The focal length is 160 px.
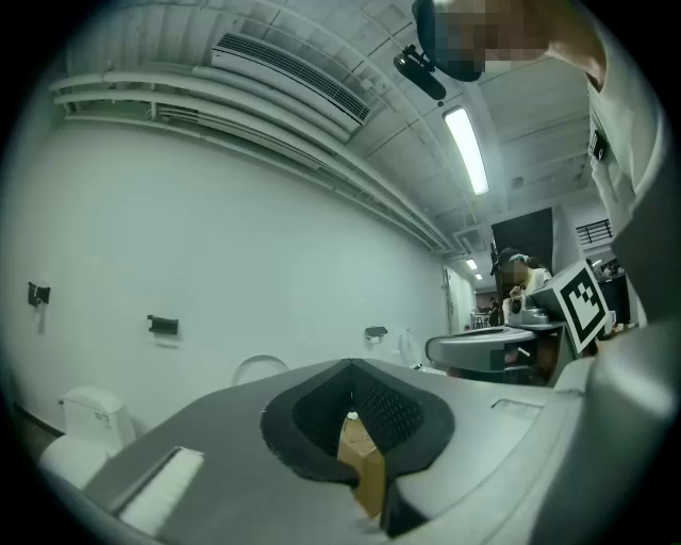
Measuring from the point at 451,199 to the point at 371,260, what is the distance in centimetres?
163.2

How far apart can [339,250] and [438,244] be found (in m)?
2.287

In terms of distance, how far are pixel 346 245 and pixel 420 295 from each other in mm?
1669

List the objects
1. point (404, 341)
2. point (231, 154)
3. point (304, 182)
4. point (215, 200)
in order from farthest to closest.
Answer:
point (404, 341) > point (304, 182) > point (231, 154) > point (215, 200)

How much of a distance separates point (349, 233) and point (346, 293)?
2.148 feet

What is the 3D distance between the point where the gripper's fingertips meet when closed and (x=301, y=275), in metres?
1.202

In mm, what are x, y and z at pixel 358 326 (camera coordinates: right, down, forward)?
(139, 523, 1525)

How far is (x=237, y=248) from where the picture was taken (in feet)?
3.228

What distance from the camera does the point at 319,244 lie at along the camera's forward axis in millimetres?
1438

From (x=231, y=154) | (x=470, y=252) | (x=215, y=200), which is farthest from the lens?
(x=470, y=252)

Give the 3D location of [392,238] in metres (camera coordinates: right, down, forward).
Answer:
(0.707, -0.501, 2.272)

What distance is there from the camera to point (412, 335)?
1.949 m

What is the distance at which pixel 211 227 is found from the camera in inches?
34.74

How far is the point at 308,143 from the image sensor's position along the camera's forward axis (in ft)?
3.673

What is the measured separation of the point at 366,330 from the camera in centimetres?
156.1

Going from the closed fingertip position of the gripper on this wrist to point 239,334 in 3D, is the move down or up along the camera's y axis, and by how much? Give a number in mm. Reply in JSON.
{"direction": "down", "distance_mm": 343}

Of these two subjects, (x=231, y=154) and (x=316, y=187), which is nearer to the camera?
(x=231, y=154)

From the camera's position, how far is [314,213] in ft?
4.809

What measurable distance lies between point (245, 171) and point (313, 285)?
3.720 ft

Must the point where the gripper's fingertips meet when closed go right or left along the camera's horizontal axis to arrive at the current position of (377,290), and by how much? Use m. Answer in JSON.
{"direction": "right", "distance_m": 0.375}

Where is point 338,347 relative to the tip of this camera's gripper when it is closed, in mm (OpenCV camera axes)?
(-52, 604, 1227)

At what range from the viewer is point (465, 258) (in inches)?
137.65

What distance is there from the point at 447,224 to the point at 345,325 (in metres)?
2.706

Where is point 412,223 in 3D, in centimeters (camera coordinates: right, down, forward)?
(100.0, -73.4, 218.8)

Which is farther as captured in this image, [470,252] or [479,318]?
[479,318]

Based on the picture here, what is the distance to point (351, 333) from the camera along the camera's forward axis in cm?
145.5
